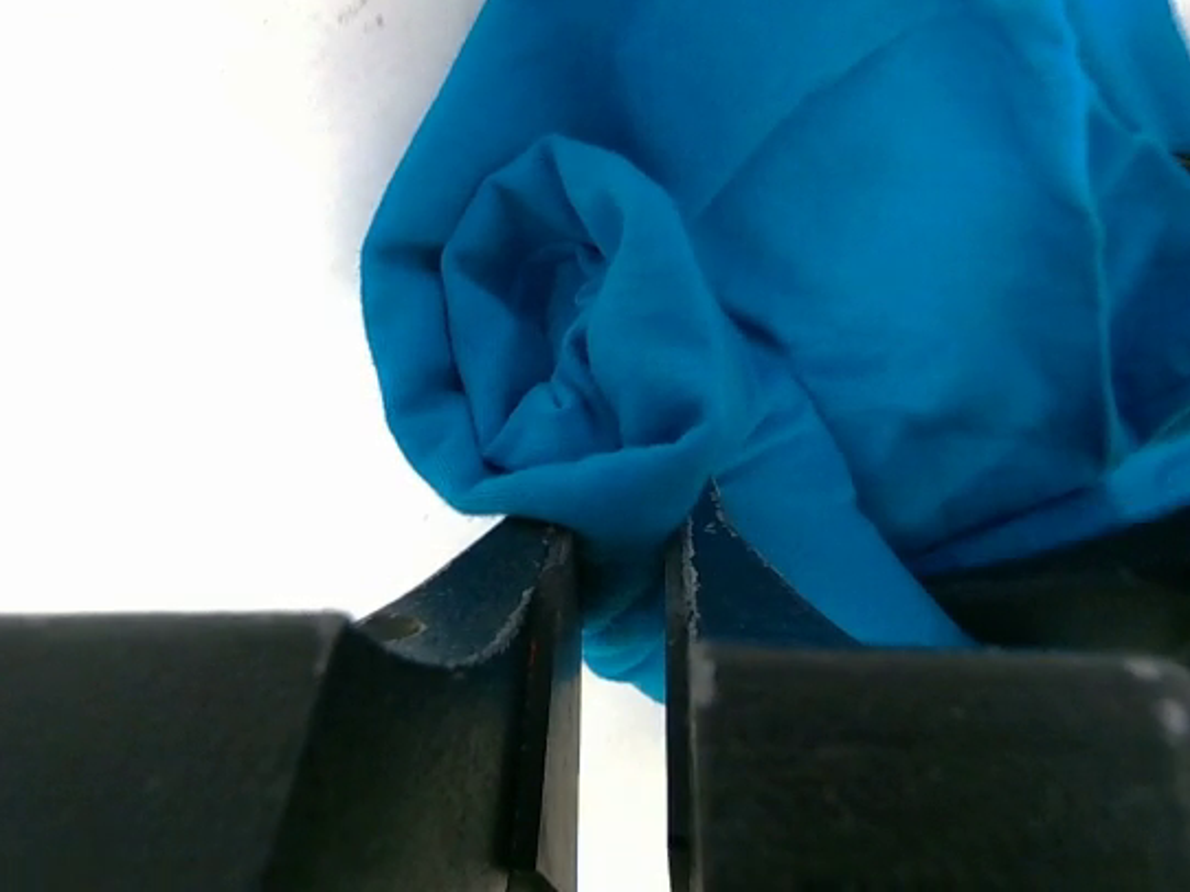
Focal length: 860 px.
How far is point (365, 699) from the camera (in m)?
0.034
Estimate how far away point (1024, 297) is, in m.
0.184
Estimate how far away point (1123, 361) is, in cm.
20.4
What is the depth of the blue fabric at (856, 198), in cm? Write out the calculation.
Physical span ≈ 16.2 cm
Edges: (411, 460), (1171, 14)
Span in pixels = √((1171 - 411)² + (460 - 14)²) = 881 px
Distance = focal length · physical span / span in pixels = 860 · 16.2 / 881 = 15.8 cm
